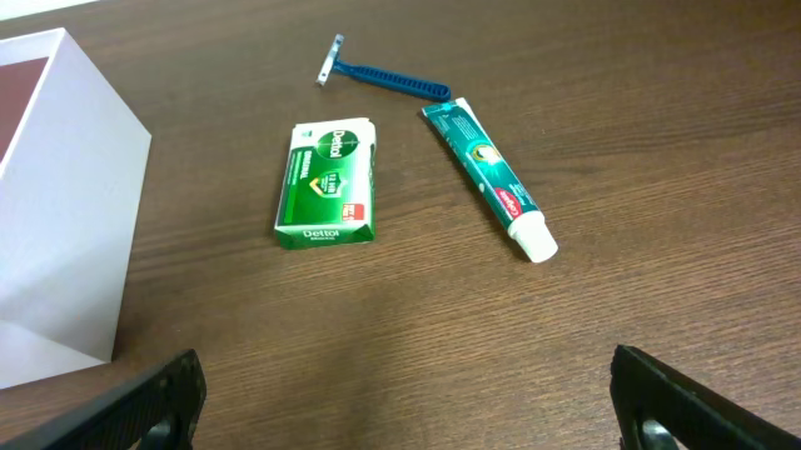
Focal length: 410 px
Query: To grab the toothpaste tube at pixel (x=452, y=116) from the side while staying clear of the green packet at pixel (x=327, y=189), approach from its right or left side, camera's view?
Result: right
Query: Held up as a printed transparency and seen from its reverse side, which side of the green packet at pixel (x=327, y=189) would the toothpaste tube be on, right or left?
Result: left
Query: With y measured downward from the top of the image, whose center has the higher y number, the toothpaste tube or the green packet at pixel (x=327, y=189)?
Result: the green packet
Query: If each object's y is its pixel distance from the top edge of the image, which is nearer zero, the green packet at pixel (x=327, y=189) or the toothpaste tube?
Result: the toothpaste tube
